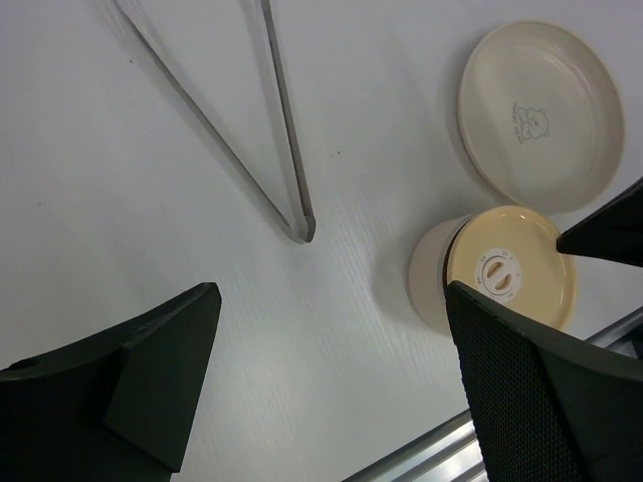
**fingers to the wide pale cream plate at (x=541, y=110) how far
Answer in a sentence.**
The wide pale cream plate at (x=541, y=110) lies roughly 38.2 cm from the fingertips.

